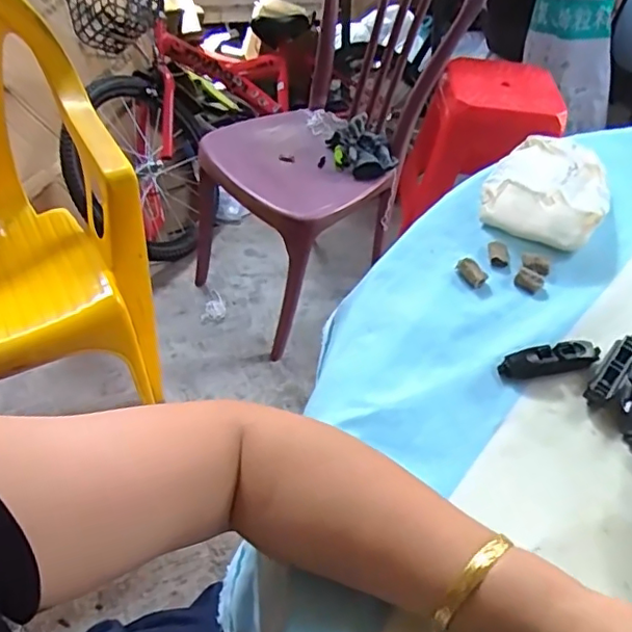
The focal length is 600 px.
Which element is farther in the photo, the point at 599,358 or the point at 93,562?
the point at 599,358

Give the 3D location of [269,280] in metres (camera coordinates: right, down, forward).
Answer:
(-0.138, -0.107, 1.770)

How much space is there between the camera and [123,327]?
3.617 feet

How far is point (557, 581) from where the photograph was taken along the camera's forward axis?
10.72 inches

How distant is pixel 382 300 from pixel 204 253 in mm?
1372

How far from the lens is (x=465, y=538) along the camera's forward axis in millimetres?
293

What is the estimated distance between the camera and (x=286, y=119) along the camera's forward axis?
5.177 feet

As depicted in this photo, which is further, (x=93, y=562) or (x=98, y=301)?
(x=98, y=301)

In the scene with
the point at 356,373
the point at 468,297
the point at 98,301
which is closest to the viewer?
the point at 356,373

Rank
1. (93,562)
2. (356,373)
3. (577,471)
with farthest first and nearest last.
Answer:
(356,373) > (577,471) > (93,562)

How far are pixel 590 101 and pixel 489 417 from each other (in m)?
2.22

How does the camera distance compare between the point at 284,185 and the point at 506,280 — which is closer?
the point at 506,280

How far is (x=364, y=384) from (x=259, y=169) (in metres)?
1.08

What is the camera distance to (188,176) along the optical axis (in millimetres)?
1903

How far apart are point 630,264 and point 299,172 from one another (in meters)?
0.96

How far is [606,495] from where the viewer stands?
0.39 m

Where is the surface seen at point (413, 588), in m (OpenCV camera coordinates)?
(0.048, 0.135, 0.295)

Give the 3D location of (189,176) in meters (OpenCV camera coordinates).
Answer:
(-0.406, -0.449, 1.909)

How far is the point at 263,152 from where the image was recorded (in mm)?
1451

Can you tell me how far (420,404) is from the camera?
43.0 centimetres

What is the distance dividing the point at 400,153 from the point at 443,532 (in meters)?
1.19

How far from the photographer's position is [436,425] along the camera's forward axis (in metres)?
0.42

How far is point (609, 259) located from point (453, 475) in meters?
0.29
